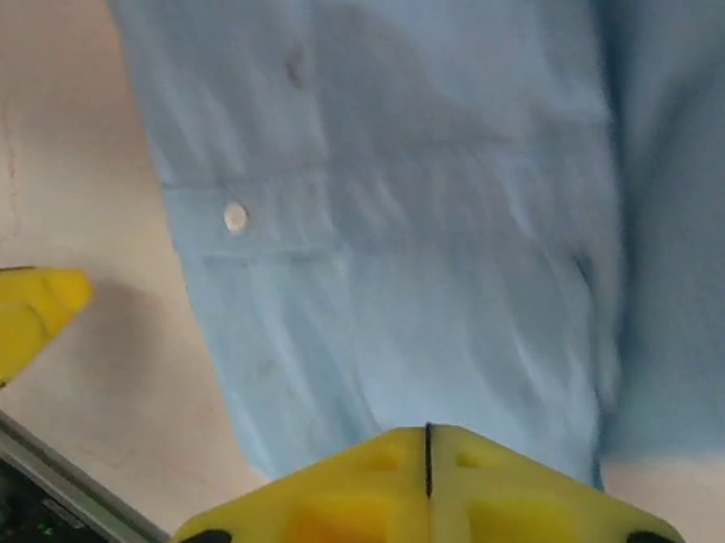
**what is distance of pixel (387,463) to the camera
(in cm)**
8.2 cm

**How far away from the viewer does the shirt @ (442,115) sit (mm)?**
205 mm

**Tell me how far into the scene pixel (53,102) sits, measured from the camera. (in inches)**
15.0 in

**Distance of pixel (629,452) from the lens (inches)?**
8.5 in

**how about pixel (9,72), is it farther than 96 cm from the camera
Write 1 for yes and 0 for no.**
0

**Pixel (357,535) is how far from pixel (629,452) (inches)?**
6.7 in

